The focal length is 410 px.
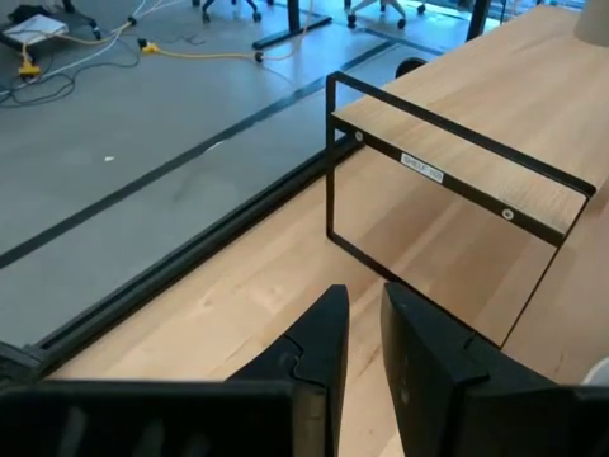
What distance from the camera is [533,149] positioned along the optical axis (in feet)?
0.981

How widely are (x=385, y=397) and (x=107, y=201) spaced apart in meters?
1.725

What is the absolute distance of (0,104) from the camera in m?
2.376

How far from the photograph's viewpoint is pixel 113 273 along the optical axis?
1.496 metres

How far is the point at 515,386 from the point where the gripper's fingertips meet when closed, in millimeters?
55

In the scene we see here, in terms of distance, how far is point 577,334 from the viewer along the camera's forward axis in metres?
0.348

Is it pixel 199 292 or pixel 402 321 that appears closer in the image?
pixel 402 321

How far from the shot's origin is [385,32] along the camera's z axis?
2994 millimetres

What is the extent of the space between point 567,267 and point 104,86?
269.1 cm

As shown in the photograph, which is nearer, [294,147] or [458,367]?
[458,367]

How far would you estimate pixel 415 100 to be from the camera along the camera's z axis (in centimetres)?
35.0

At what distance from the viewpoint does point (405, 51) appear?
275.9cm

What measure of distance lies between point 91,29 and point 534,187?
3.591 m

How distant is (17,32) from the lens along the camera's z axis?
9.049 feet

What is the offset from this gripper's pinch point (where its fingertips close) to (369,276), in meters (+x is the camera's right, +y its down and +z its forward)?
(0.049, 0.027, 0.296)

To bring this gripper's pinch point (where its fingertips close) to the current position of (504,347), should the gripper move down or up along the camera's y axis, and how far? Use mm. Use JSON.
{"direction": "down", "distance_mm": 83}

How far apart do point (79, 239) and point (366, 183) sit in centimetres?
146.8

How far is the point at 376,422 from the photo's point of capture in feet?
1.003

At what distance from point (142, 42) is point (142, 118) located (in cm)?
100.1

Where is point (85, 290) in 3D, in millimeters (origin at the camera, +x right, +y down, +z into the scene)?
(-754, 213, 1454)

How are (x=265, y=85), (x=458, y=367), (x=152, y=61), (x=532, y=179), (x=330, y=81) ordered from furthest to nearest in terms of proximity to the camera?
(x=152, y=61), (x=265, y=85), (x=330, y=81), (x=532, y=179), (x=458, y=367)

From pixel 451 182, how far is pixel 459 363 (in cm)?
24.0

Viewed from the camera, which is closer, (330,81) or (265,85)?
(330,81)

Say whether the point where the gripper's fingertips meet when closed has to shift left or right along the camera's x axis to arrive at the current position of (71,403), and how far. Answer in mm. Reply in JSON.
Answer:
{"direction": "left", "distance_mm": 36}

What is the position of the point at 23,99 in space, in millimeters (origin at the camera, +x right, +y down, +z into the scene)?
(-1584, -727, 2401)

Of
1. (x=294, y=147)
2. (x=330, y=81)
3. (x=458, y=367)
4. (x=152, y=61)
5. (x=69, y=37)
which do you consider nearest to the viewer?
(x=458, y=367)

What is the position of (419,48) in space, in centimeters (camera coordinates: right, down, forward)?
(79.3, -123.7, 278.9)
